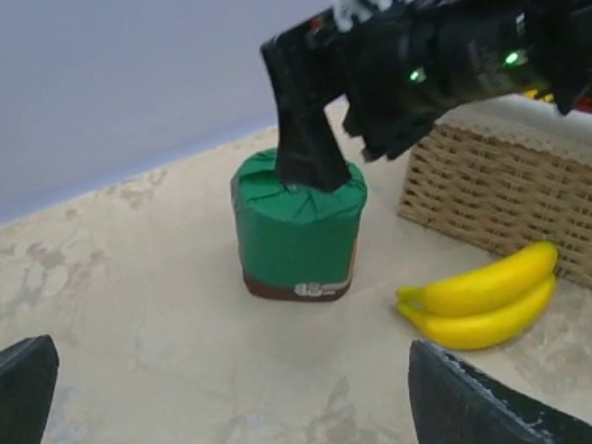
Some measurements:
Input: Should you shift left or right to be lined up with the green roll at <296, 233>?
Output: right
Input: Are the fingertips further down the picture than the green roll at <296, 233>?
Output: yes
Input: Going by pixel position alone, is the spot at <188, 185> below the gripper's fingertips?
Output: no
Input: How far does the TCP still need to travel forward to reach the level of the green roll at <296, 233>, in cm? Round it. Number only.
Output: 29
